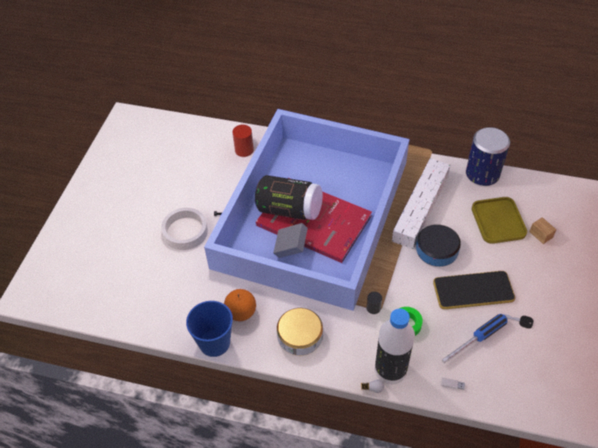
the spot at pixel x=343, y=224 range from camera	5 feet
estimated depth of the phone @ x=473, y=290	5 feet
the key @ x=522, y=320 camera depth	4 feet
depth reading for the spot at pixel x=238, y=266	5 feet
